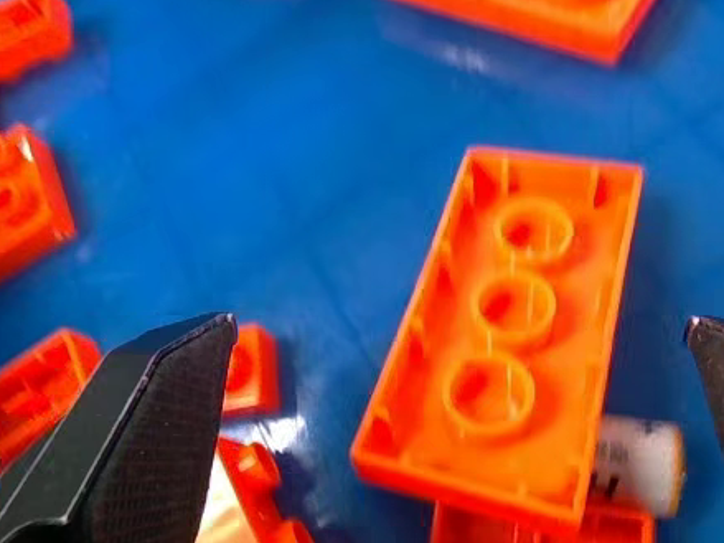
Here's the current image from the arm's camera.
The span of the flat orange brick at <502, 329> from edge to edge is 0.033 metres.
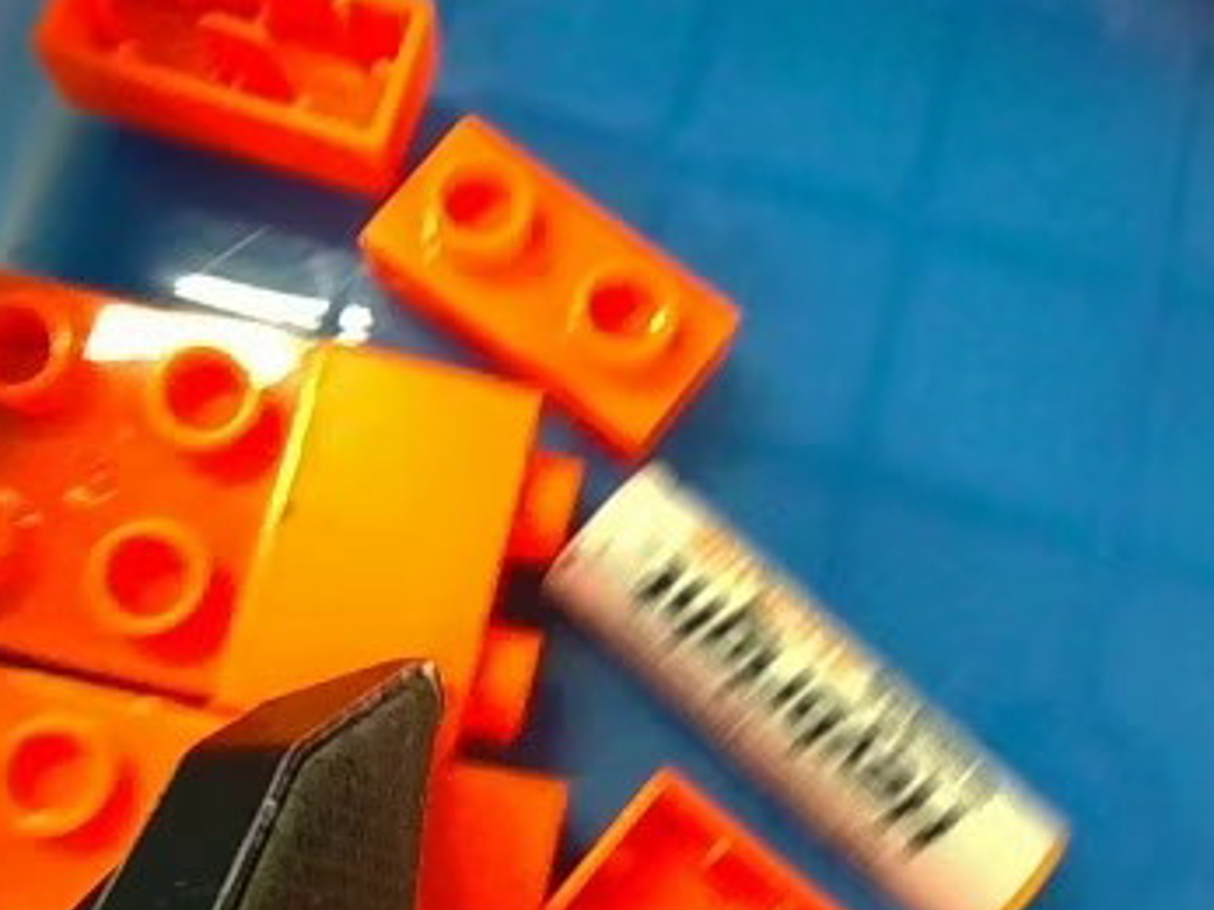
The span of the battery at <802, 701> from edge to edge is 0.015 metres.
